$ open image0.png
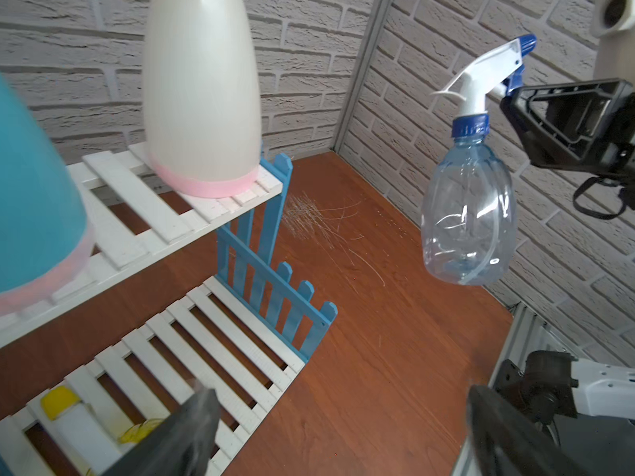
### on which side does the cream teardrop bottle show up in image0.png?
left

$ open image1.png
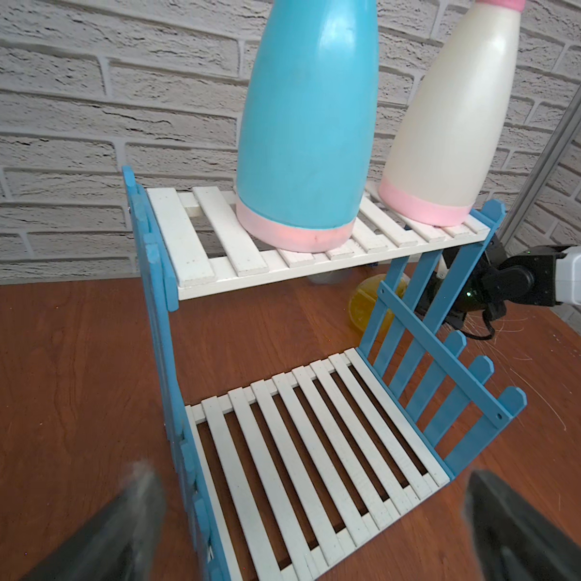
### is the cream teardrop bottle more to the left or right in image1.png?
right

